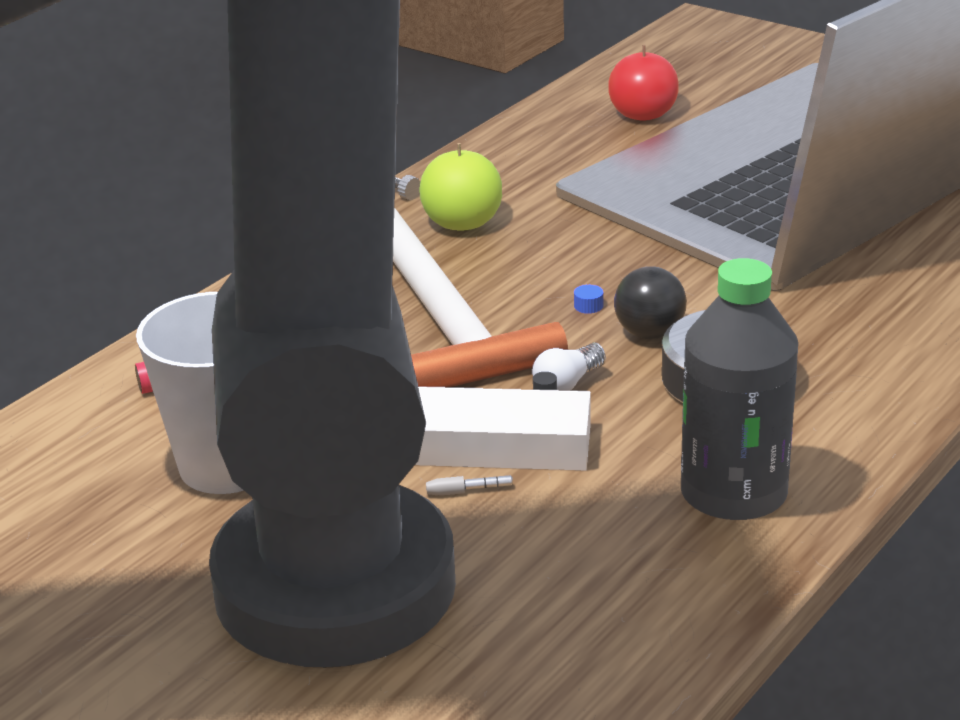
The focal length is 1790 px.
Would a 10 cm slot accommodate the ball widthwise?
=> Yes
